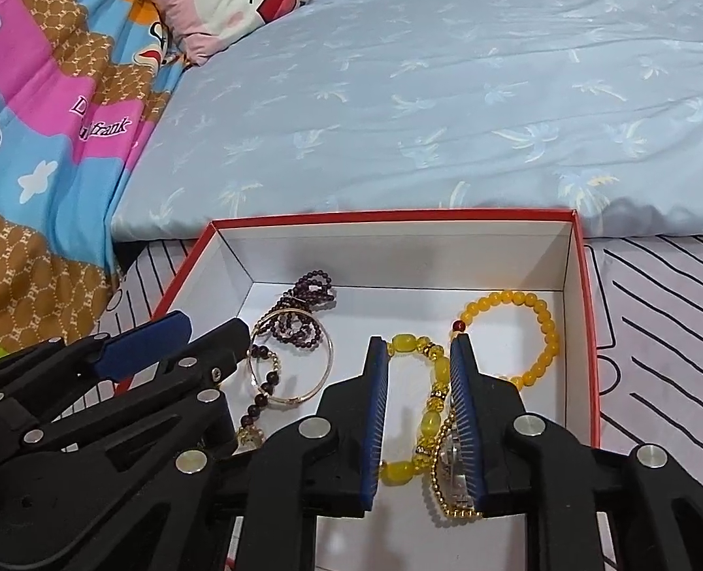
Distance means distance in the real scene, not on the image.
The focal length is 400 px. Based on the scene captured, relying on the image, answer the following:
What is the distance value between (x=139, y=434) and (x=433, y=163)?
251 mm

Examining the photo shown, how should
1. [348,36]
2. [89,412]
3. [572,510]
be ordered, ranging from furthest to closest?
[348,36]
[89,412]
[572,510]

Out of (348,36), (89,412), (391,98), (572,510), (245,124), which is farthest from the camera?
(348,36)

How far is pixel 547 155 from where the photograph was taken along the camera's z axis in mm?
243

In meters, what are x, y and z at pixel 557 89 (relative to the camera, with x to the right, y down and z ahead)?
(0.178, -0.173, 0.294)

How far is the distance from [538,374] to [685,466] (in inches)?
3.80

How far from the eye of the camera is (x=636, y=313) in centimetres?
19.0

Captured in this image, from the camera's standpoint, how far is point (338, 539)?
175 millimetres

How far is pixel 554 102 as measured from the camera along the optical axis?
11.15 inches

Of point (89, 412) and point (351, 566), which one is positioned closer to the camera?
point (89, 412)

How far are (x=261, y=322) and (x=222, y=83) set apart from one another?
0.447m

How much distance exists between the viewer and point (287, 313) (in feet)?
0.861

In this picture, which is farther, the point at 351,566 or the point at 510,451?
the point at 351,566

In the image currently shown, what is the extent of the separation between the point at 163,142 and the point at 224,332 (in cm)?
40.7

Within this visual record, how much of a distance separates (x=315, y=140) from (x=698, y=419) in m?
0.349

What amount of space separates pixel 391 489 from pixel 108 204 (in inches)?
16.15

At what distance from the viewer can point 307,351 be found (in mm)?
251

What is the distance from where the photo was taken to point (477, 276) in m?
0.230

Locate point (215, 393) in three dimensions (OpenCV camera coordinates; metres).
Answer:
(-0.038, 0.030, 0.105)

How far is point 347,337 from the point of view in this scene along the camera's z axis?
0.818ft

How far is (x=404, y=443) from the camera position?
0.644 feet

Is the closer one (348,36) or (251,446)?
(251,446)

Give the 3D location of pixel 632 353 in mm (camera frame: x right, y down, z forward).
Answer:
(149, 41, 178)
